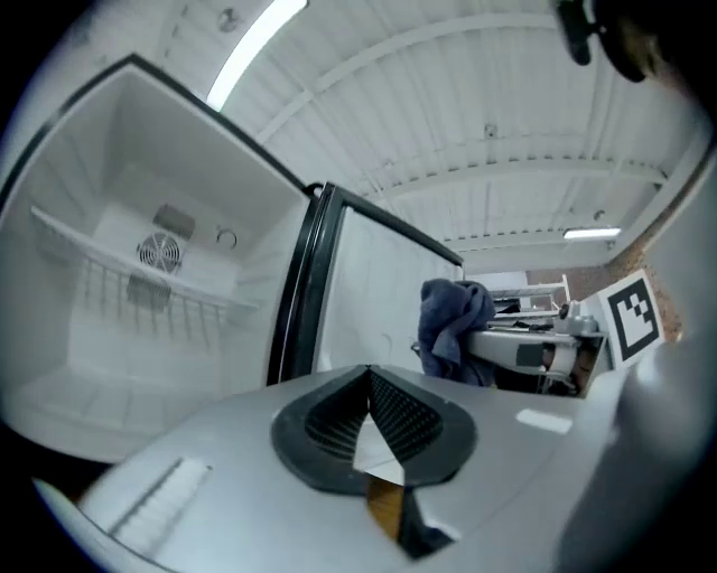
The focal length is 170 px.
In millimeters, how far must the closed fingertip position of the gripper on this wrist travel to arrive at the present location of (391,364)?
184

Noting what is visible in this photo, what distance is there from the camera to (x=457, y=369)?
14.7 cm

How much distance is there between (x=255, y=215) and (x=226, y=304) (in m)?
0.209

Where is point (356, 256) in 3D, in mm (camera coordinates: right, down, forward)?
(-9, -41, 274)

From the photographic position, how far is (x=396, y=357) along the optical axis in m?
0.276

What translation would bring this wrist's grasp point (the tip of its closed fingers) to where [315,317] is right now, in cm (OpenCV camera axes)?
(-6.8, -0.8, 10.0)

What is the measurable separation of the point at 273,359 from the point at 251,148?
1.004 ft

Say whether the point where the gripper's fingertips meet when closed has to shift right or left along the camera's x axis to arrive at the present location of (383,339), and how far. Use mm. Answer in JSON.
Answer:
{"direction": "right", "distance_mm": 27}

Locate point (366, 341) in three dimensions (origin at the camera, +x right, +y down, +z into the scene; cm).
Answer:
(0.7, 9.3, 25.4)

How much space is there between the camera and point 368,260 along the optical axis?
11.21 inches

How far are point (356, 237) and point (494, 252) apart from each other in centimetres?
361.0

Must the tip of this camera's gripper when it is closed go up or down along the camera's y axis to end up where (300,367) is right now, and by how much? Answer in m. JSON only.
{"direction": "down", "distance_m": 0.051}

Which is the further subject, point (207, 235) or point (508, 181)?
point (508, 181)

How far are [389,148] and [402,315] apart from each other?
204.6 cm

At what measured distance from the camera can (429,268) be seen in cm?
36.7

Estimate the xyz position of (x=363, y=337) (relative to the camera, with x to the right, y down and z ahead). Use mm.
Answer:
(2, 85, 252)

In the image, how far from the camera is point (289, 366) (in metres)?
0.187

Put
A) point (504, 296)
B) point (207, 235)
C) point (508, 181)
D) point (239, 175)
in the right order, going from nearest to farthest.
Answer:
point (239, 175)
point (207, 235)
point (508, 181)
point (504, 296)

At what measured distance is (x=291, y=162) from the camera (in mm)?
1861

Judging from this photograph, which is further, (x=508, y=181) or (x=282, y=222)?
(x=508, y=181)

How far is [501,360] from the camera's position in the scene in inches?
4.56

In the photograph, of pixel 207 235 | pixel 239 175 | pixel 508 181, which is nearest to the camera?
pixel 239 175

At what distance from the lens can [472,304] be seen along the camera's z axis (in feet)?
0.486

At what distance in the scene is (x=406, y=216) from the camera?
8.688 ft

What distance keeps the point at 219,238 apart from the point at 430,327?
442 millimetres

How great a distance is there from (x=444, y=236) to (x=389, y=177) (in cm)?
166.3

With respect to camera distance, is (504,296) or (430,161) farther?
(504,296)
